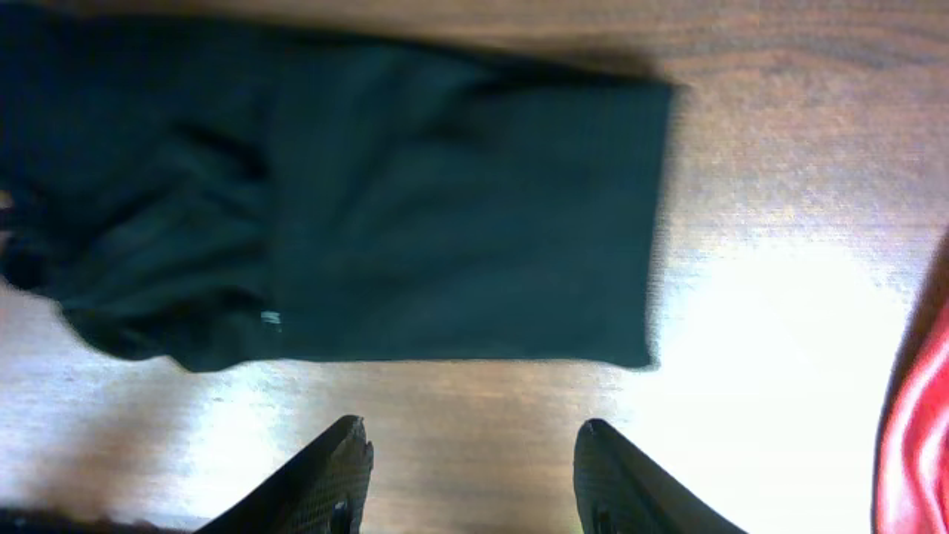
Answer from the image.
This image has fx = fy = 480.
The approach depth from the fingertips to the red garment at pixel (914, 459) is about 122mm.
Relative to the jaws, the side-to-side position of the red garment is 239mm to the right.
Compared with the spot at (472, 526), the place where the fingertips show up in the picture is higher.
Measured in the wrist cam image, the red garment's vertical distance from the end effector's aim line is 131mm down.
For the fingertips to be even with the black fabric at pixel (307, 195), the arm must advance 190mm.
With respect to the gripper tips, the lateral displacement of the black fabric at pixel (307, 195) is 93mm to the left.
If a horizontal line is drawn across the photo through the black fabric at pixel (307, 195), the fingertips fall below it.
